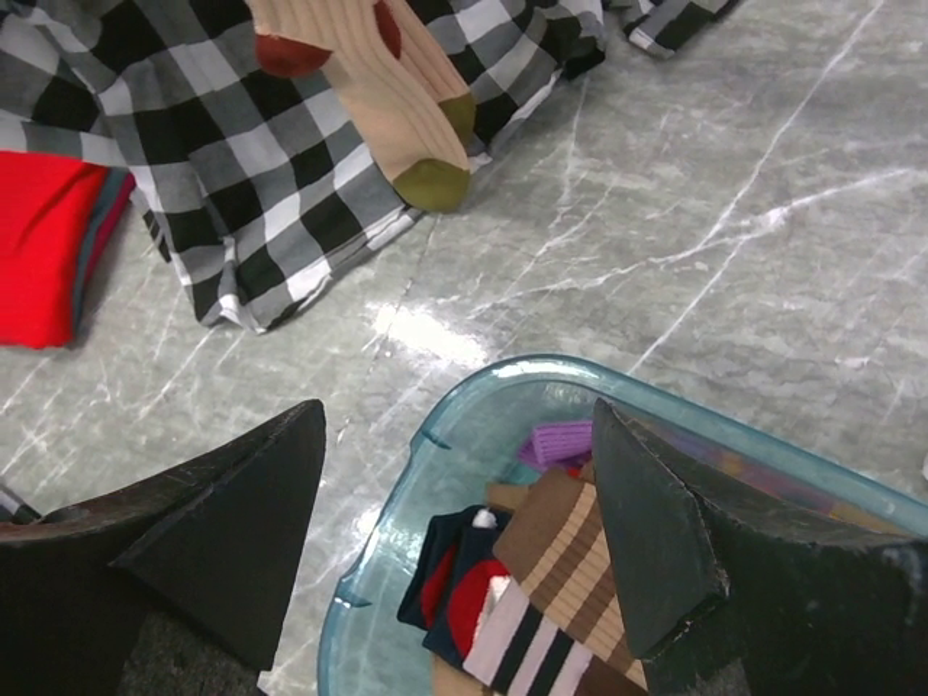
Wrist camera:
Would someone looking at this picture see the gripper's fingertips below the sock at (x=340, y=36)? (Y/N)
Y.
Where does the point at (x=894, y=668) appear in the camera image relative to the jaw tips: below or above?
Below.
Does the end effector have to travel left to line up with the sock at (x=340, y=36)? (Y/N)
Y.
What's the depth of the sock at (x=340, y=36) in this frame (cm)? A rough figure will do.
32 cm.
